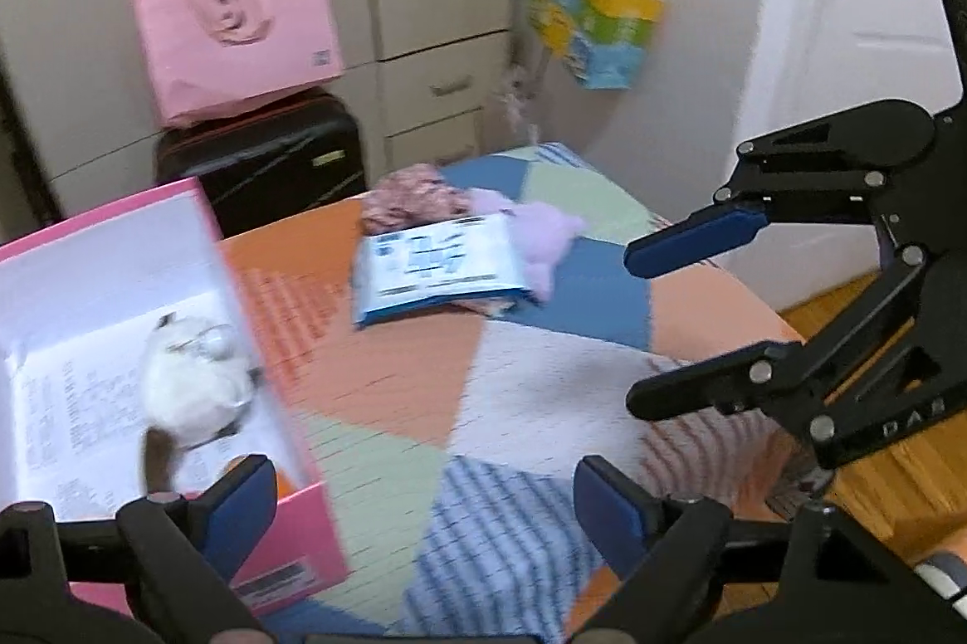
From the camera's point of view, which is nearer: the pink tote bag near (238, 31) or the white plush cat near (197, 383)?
the white plush cat
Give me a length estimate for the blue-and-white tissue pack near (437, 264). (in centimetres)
12.6 centimetres
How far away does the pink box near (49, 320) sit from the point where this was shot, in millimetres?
437 millimetres
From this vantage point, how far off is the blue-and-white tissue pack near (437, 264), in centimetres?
45.2 centimetres
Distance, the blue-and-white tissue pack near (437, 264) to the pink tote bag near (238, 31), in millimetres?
697 millimetres
